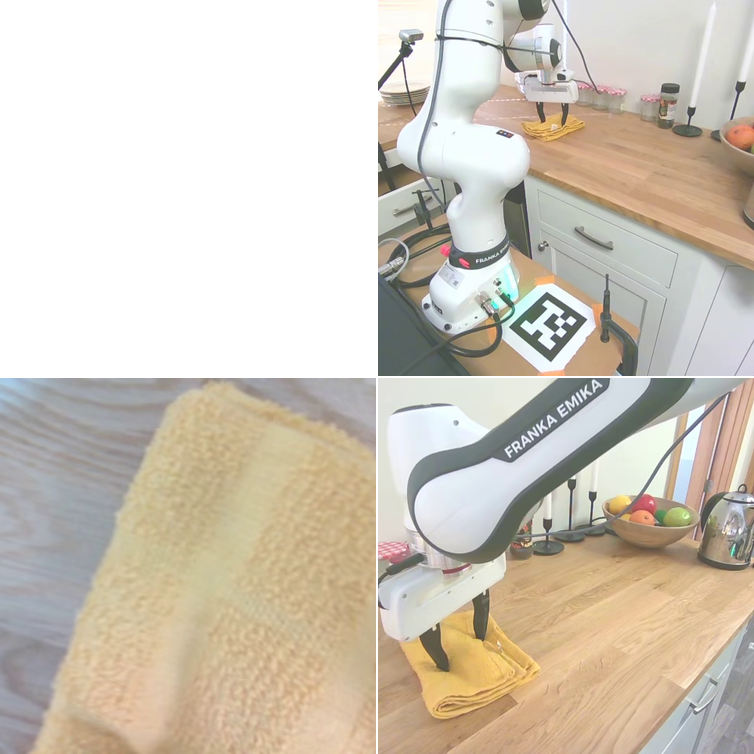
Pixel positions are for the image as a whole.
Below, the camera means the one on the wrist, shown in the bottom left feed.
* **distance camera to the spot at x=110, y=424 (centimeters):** 16.0
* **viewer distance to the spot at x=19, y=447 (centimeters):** 15.8
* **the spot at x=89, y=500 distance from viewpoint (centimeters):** 15.9
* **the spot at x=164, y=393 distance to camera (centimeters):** 16.2
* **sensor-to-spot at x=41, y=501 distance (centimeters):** 15.7
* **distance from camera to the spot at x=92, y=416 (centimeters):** 16.0
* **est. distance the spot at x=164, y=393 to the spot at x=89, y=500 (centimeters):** 4.5
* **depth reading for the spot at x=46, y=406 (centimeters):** 15.9
